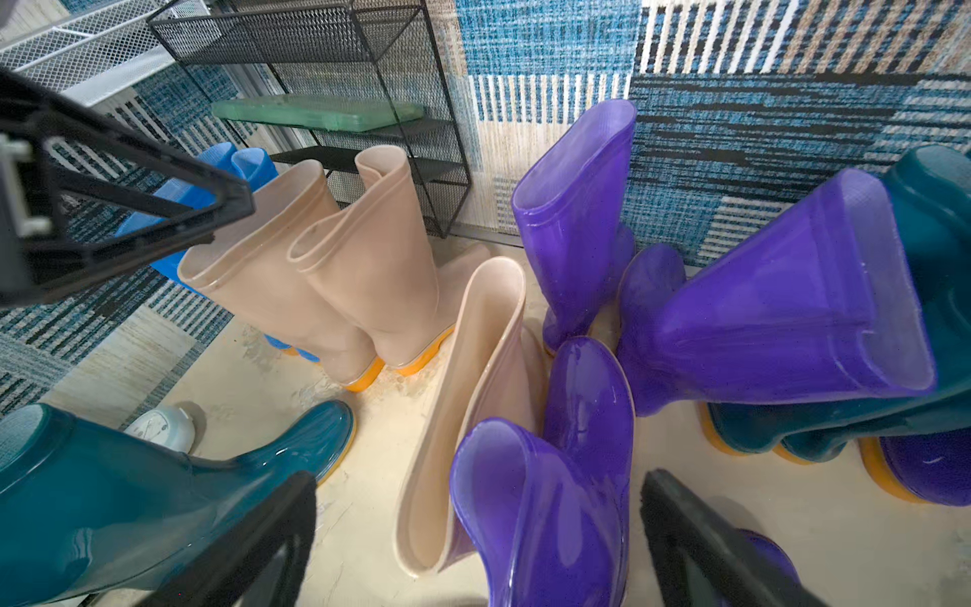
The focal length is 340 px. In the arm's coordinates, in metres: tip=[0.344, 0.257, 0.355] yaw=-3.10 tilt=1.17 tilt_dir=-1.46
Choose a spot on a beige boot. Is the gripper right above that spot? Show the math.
Beige boot: at (493, 378)
Where the gripper would land: (536, 577)
Error right in the image ≈ -0.006 m
Error up in the image ≈ 0.076 m
Image right, in the arm's axes = (cos(yaw), sin(yaw)) = (cos(-3.10), sin(-3.10)) = (-0.999, -0.042)
Image up, in the arm's axes = (-sin(yaw), cos(yaw)) = (0.042, -0.999)
Move = error right × image right + error up × image up = -0.006 × (-0.999, -0.042) + 0.076 × (0.042, -0.999) = (0.009, -0.076) m
New position = tip + move = (0.344, 0.257) + (0.009, -0.076) = (0.353, 0.181) m
Distance to move = √(0.009² + (-0.076)²) = 0.077 m
Lined up (within 0.02 m)? 0.077 ≥ 0.02, so no
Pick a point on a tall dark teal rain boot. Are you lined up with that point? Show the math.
Tall dark teal rain boot: at (113, 509)
Where the gripper would land: (536, 577)
Error right in the image ≈ -0.323 m
Error up in the image ≈ 0.030 m
Image right, in the arm's axes = (cos(yaw), sin(yaw)) = (cos(-3.10), sin(-3.10)) = (-0.999, -0.042)
Image up, in the arm's axes = (-sin(yaw), cos(yaw)) = (0.042, -0.999)
Move = error right × image right + error up × image up = -0.323 × (-0.999, -0.042) + 0.030 × (0.042, -0.999) = (0.324, -0.016) m
New position = tip + move = (0.344, 0.257) + (0.324, -0.016) = (0.668, 0.241) m
Distance to move = √(0.324² + (-0.016)²) = 0.324 m
Lined up (within 0.02 m)? 0.324 ≥ 0.02, so no
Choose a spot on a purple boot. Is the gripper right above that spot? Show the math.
Purple boot: at (568, 197)
Where the gripper would land: (536, 577)
Error right in the image ≈ 0.059 m
Error up in the image ≈ 0.219 m
Image right, in the arm's axes = (cos(yaw), sin(yaw)) = (cos(-3.10), sin(-3.10)) = (-0.999, -0.042)
Image up, in the arm's axes = (-sin(yaw), cos(yaw)) = (0.042, -0.999)
Move = error right × image right + error up × image up = 0.059 × (-0.999, -0.042) + 0.219 × (0.042, -0.999) = (-0.050, -0.221) m
New position = tip + move = (0.344, 0.257) + (-0.050, -0.221) = (0.294, 0.036) m
Distance to move = √((-0.050)² + (-0.221)²) = 0.227 m
Lined up (within 0.02 m)? 0.227 ≥ 0.02, so no
